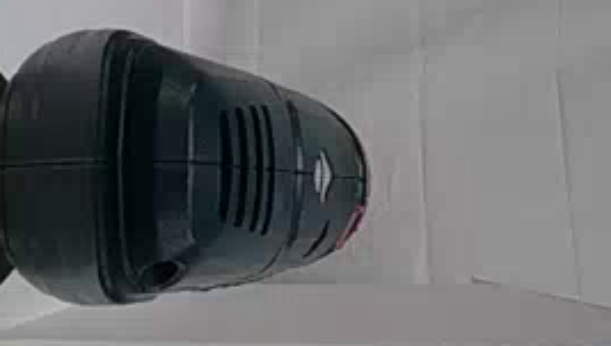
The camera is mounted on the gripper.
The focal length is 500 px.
(1) Report the depth value at pixel (175, 8).
Solution: Approximately 77 cm.
(2) Find which of pixel (470, 289) and pixel (326, 28) lies farther from the camera.
Solution: Pixel (326, 28).
(3) If I'm looking through this camera, how far away is pixel (211, 301)?
Solution: Approximately 38 cm.
(4) So how far away from us is pixel (500, 186) in this picture?
Solution: Approximately 87 cm.
(5) Could you check if pixel (184, 24) is closer to the camera than 40 cm?
Solution: Nope.
